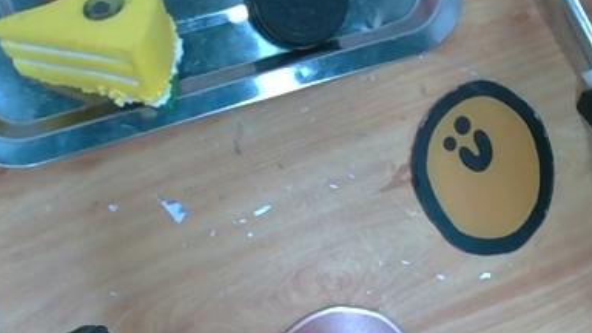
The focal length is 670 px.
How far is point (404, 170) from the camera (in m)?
0.344
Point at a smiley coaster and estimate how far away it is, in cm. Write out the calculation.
Location: (481, 153)
Endpoints: (482, 80), (482, 253)
Apparent size = 253 - 80 = 173 px
Physical size ~ 9.2 cm
Depth = focal length * physical size / apparent size = 670 * 9.2 / 173 = 35.6 cm
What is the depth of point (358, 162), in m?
0.338
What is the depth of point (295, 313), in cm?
33.3
